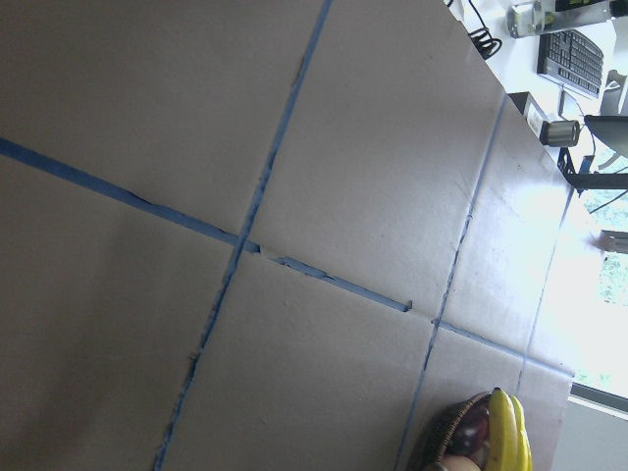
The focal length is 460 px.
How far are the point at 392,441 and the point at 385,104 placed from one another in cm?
45.8

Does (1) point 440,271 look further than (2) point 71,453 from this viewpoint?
Yes

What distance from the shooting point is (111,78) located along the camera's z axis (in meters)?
0.329

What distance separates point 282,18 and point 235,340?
0.306 meters

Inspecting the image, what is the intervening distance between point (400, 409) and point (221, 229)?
1.336 ft

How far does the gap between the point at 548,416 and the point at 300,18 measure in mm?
1116

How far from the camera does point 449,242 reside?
27.18 inches

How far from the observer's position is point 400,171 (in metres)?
0.582

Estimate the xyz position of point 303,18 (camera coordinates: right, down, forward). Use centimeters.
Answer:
(-1.0, -21.4, 44.4)

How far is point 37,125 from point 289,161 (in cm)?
22.1

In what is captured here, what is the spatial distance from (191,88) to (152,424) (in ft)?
0.924

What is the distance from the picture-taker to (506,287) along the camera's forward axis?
2.801ft

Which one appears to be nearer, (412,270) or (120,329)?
(120,329)

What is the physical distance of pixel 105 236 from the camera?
339mm

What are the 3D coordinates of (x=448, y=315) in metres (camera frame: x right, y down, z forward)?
(0.211, 0.121, 0.715)

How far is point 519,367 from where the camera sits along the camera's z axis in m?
0.951

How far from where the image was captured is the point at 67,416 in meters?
0.335

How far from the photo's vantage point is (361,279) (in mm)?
554

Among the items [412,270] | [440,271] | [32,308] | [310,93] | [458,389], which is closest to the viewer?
[32,308]

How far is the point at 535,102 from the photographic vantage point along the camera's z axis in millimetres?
929

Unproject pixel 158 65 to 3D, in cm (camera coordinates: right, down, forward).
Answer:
(-12.0, -13.3, 35.1)

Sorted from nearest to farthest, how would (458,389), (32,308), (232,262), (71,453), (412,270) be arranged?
(32,308)
(71,453)
(232,262)
(412,270)
(458,389)

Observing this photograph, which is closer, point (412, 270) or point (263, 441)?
point (263, 441)
